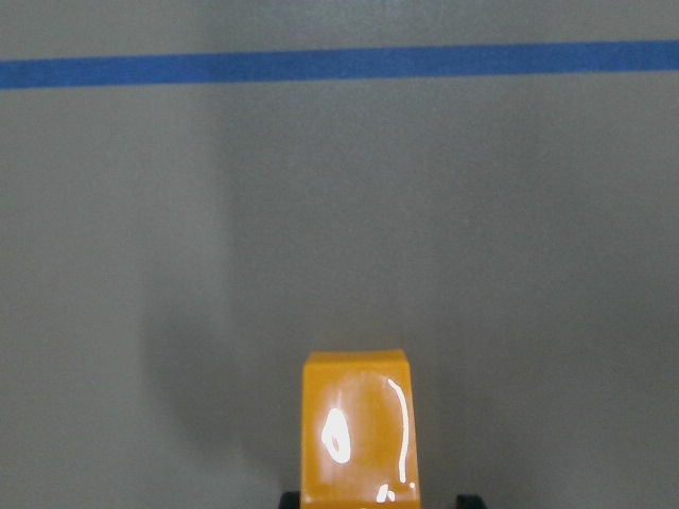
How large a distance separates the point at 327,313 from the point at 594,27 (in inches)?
5.04

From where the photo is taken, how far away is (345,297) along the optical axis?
16.2 cm

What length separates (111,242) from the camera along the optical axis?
16.6cm

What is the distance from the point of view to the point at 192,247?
0.17m

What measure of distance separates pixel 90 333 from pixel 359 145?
11.0 centimetres

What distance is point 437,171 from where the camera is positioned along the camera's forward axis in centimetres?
16.1

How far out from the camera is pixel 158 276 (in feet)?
0.54

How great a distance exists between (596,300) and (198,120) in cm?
14.4

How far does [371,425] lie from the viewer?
0.440 feet

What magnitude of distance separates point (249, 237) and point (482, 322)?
8.2 cm

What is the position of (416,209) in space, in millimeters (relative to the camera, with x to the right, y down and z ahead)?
(25, -14, 162)

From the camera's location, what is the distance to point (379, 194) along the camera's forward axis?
16.2 cm

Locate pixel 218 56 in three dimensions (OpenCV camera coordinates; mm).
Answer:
(-41, -66, 164)

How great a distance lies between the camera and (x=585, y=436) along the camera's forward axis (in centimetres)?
15.9

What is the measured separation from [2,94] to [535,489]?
0.730ft

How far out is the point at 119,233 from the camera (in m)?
0.17

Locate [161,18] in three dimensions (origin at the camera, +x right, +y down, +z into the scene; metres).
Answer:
(-0.060, -0.079, 0.165)

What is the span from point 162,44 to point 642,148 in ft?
0.53
